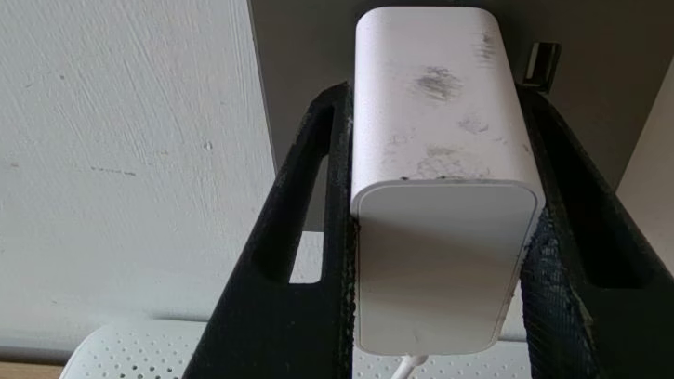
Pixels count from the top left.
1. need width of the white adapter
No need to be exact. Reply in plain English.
0.03 meters, roughly.
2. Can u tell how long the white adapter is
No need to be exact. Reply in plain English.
It measures roughly 0.07 meters.
